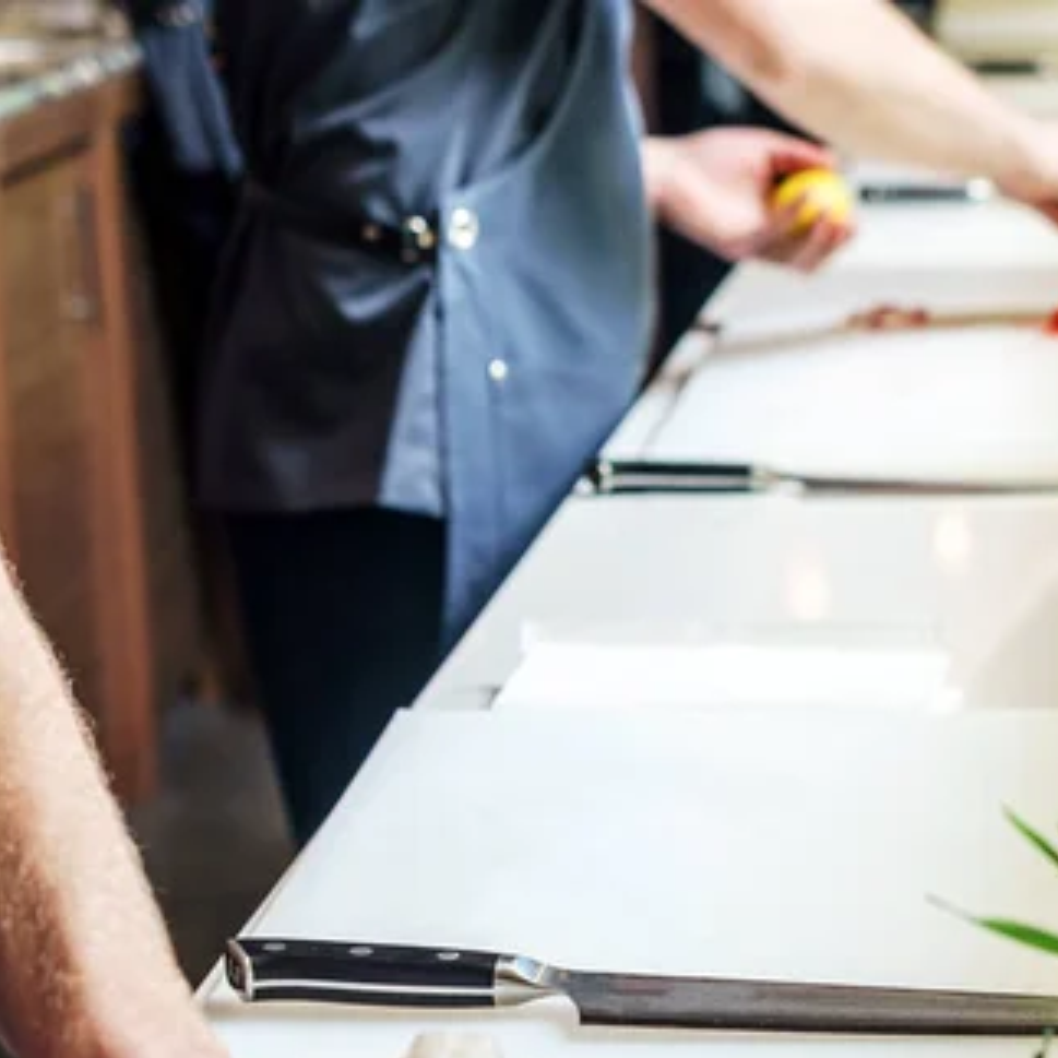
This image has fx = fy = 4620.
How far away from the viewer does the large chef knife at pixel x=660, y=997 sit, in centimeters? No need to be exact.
177cm
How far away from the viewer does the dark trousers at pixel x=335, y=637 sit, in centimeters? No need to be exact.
321cm
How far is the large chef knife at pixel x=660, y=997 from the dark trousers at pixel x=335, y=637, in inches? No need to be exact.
58in
